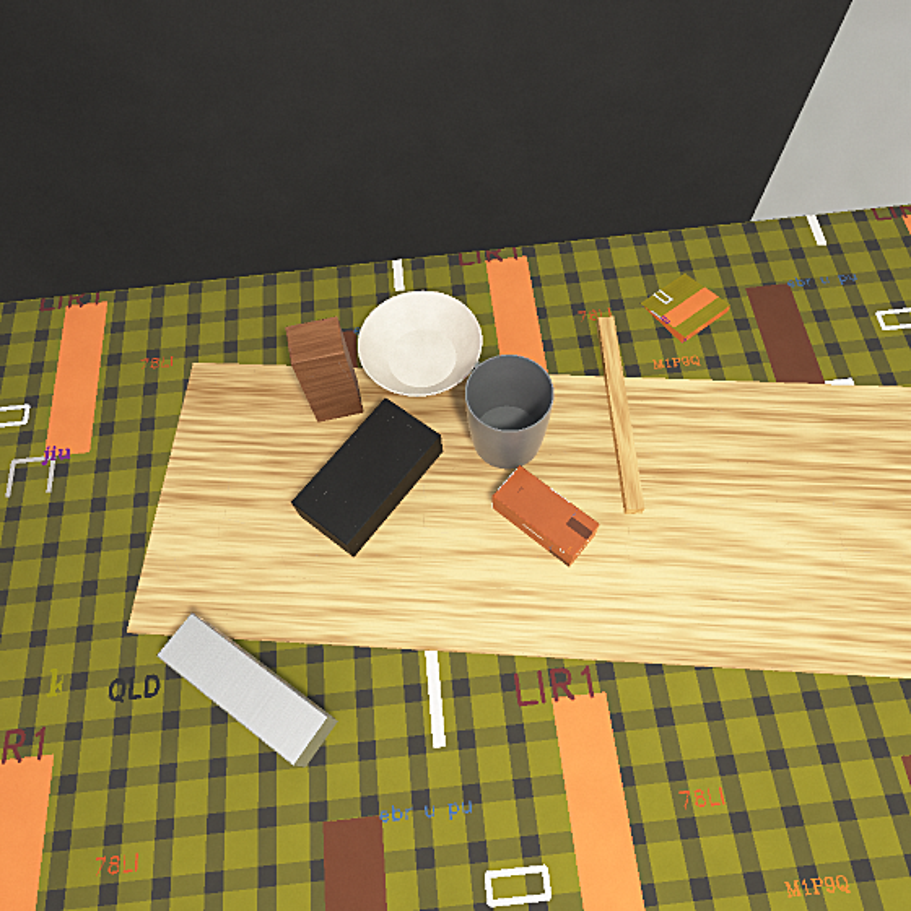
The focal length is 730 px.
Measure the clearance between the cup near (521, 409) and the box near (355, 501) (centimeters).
2.2
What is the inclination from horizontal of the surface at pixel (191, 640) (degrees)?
0
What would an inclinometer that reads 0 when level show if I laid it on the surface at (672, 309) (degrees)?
10
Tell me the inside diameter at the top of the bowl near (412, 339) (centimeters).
9.6
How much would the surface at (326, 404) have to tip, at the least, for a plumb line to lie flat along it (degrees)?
0
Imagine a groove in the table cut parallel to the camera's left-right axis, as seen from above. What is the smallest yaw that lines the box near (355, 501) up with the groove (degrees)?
52
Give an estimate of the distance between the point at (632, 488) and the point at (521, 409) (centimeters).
10.7
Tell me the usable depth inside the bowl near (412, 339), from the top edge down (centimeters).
2.4
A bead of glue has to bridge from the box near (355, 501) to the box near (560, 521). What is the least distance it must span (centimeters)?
5.8
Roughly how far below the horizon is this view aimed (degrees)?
65
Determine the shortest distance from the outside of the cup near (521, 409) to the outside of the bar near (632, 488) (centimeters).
5.4
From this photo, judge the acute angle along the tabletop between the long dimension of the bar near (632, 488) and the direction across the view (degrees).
88
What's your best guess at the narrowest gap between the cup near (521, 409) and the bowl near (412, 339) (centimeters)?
2.1
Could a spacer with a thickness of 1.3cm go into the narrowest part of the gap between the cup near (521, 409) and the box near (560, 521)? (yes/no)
No.
